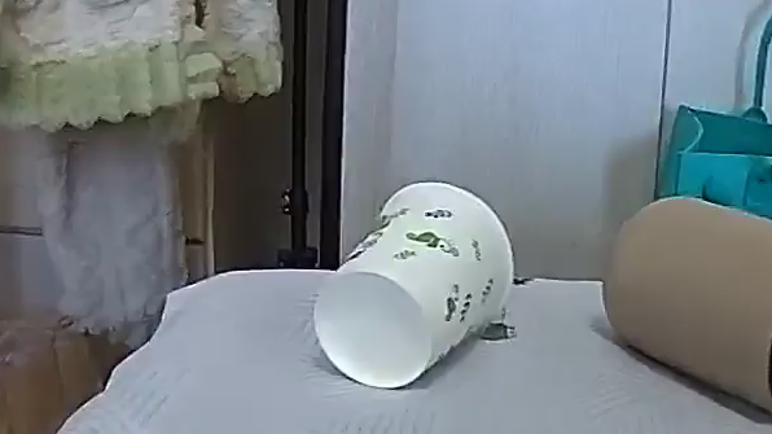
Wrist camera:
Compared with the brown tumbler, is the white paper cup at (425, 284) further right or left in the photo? Left
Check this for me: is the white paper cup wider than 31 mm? Yes
